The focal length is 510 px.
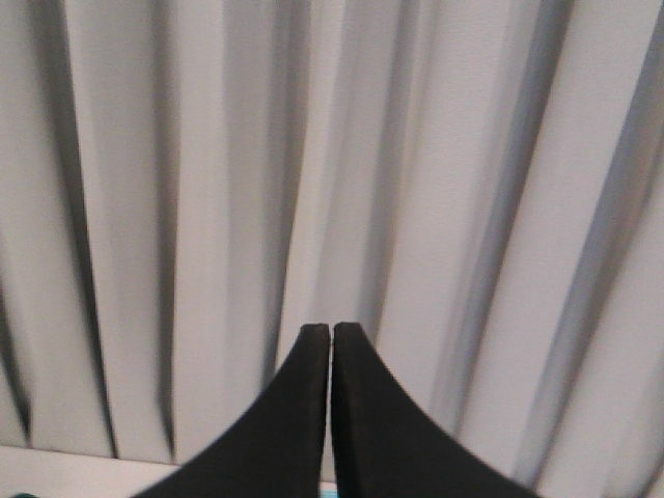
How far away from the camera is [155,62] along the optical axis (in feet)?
1.610

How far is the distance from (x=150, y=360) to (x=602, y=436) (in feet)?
1.795

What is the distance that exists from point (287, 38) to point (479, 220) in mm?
266

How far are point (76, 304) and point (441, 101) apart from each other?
465 millimetres

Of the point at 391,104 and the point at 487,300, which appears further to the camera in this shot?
the point at 487,300

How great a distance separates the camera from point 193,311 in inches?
22.78

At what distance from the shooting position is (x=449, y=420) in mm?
674

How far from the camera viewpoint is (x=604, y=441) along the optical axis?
0.616 m

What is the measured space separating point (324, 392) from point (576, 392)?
0.616 metres

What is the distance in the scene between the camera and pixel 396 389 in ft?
0.280

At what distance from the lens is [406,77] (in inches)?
19.46

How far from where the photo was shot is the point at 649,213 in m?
0.508

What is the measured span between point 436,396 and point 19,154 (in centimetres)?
53.6

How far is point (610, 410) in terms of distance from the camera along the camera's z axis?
594 mm

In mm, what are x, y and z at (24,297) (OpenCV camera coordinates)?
(-342, 68, 579)

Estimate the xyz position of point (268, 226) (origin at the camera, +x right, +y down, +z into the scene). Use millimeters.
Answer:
(-65, -11, 552)

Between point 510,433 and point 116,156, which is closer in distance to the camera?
point 116,156

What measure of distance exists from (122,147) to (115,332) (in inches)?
8.57

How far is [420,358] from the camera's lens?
0.592m

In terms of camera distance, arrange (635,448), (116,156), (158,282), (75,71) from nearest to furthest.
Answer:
1. (75,71)
2. (116,156)
3. (158,282)
4. (635,448)

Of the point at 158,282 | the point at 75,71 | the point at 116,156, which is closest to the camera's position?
the point at 75,71

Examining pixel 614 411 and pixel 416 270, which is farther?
pixel 614 411

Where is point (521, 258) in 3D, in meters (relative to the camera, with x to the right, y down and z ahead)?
(0.203, 0.023, 0.540)
